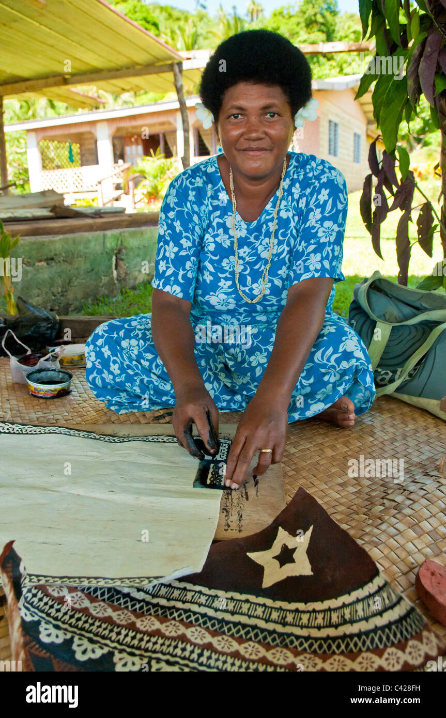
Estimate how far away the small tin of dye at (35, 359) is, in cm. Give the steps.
Edge pixels: (20, 363), (56, 354)
Real span: about 16.3 cm
Span in the image = sqrt((56 - 20)^2 + (363 - 354)^2) = 37 px
Focal length: about 530 px
Distance = focal length * real span / span in the image = 530 * 16.3 / 37 = 233.5 cm
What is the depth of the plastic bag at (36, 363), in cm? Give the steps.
Edge pixels: (1, 346), (64, 346)
Real span: about 26.8 cm
Span in the image = 64 - 1 = 63 px
Distance = focal length * real span / span in the image = 530 * 26.8 / 63 = 225.5 cm
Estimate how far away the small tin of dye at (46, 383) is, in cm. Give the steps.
Edge pixels: (26, 380), (72, 377)
Real span: about 18.7 cm
Span in the image = sqrt((72 - 26)^2 + (380 - 377)^2) = 46 px
Distance = focal length * real span / span in the image = 530 * 18.7 / 46 = 215.5 cm
